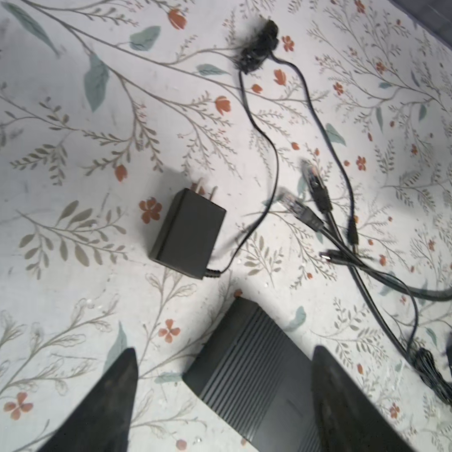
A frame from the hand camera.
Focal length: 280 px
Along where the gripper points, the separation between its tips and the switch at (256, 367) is 6cm.
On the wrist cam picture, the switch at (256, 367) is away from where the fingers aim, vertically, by 9cm down.
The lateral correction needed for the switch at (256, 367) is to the right.
